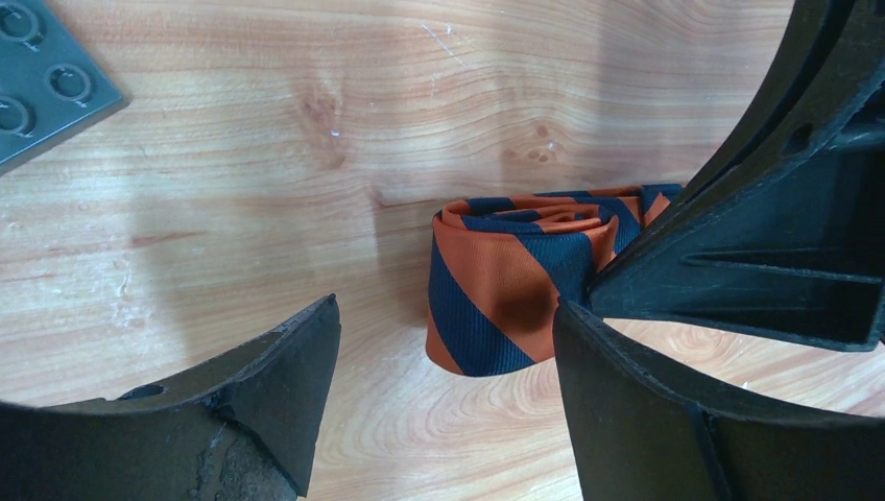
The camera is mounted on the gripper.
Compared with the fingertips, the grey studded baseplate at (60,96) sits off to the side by 9.8 cm left.
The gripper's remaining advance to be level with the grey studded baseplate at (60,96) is 2.2 cm.
